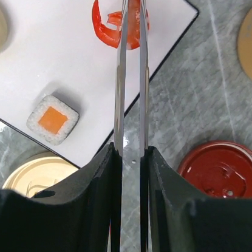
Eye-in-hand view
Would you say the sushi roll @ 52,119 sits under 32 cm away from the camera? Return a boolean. true
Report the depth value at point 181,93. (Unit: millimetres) The camera is 287 mm from point 181,93.
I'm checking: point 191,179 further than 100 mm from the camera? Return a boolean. true
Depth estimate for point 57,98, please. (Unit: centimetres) Looks like 24.3 cm.
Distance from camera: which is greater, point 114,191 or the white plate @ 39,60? The white plate @ 39,60 is more distant.
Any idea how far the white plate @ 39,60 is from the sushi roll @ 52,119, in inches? Roughly 2.5 in.
